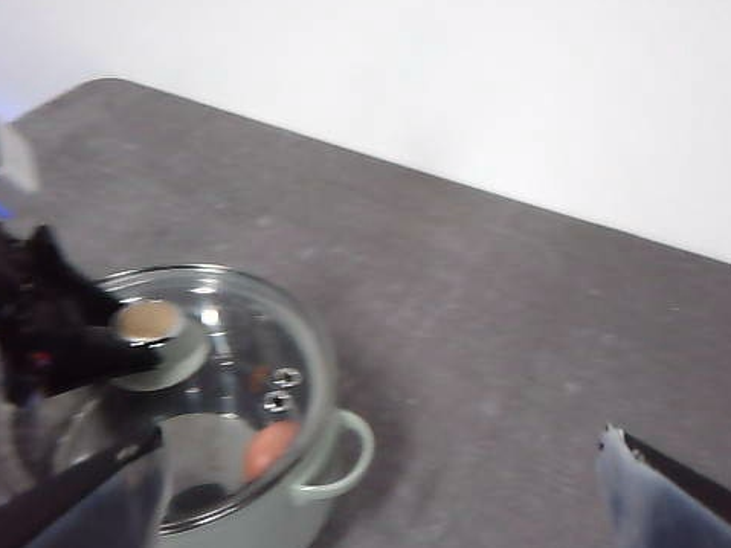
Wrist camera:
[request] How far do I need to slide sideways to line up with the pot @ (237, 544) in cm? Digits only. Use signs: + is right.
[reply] -9.3
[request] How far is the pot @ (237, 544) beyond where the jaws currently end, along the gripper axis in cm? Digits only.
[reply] 23.8
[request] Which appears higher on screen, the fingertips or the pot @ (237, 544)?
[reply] the fingertips
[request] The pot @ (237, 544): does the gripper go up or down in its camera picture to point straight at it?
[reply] down
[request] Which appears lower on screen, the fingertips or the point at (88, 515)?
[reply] the point at (88, 515)
